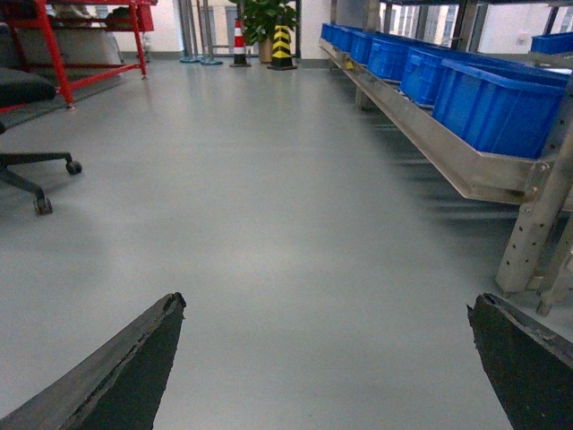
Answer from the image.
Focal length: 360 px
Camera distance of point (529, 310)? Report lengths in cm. 87.8 cm
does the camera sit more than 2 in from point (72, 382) Yes
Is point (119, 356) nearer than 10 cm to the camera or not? Yes
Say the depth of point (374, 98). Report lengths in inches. 63.0 in
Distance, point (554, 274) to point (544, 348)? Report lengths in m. 0.920 m
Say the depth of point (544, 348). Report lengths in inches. 2.9 in
